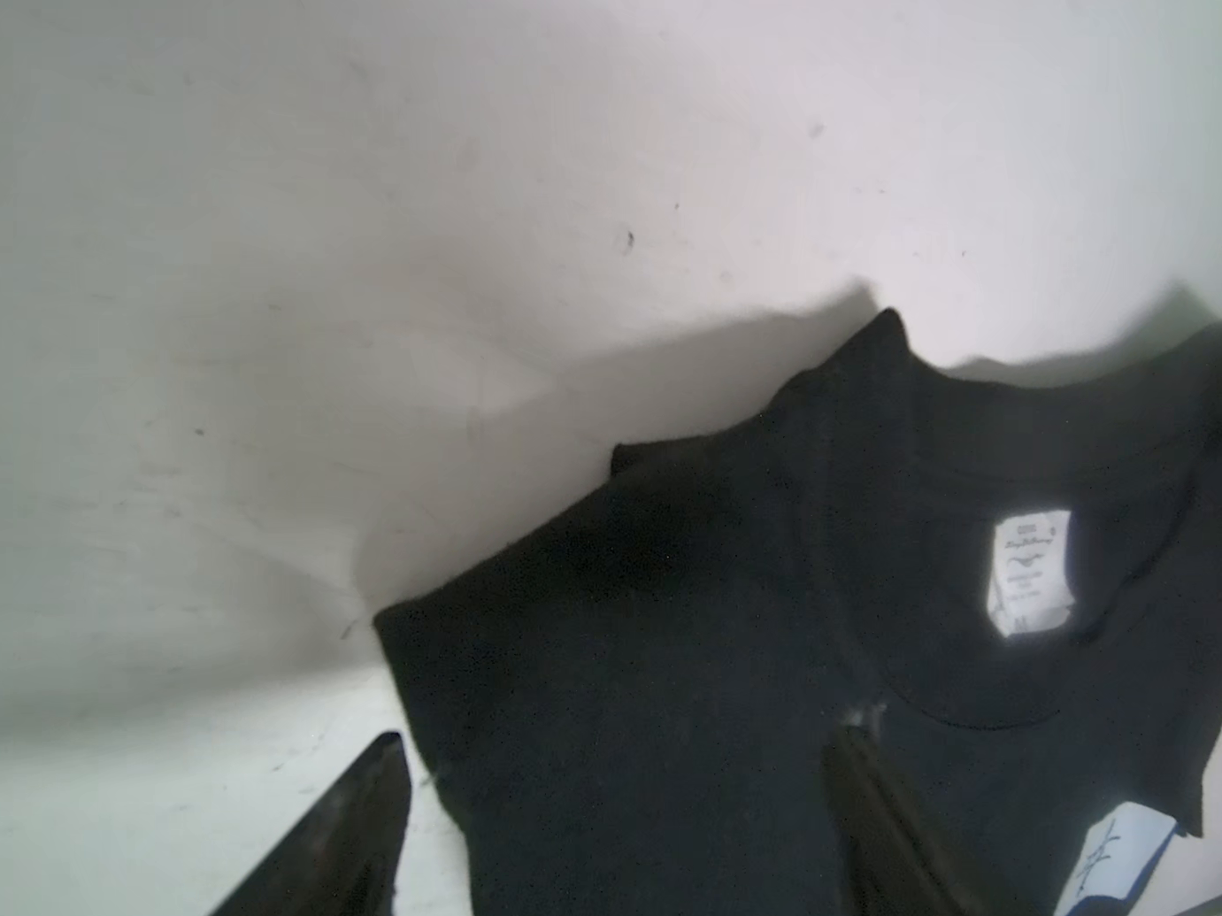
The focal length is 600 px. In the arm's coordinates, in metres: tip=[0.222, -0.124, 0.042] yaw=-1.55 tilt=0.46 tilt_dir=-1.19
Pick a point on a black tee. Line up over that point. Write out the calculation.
Black tee: at (705, 631)
Where the gripper would land: (573, 659)
Gap right in the picture ≈ 0.028 m
Gap up in the picture ≈ -0.001 m
Picture right, in the arm's axes = (cos(yaw), sin(yaw)) = (cos(-1.55), sin(-1.55)) = (0.021, -1.000)
Picture up, in the arm's axes = (-sin(yaw), cos(yaw)) = (1.000, 0.021)
Move = gap right × picture right + gap up × picture up = 0.028 × (0.021, -1.000) + (-0.001) × (1.000, 0.021) = (0.000, -0.028) m
New position = tip + move = (0.222, -0.124) + (0.000, -0.028) = (0.222, -0.152) m
Length of the move = √(0.000² + (-0.028)²) = 0.028 m
Lined up to begin with (within 0.02 m)? 0.028 ≥ 0.02, so no
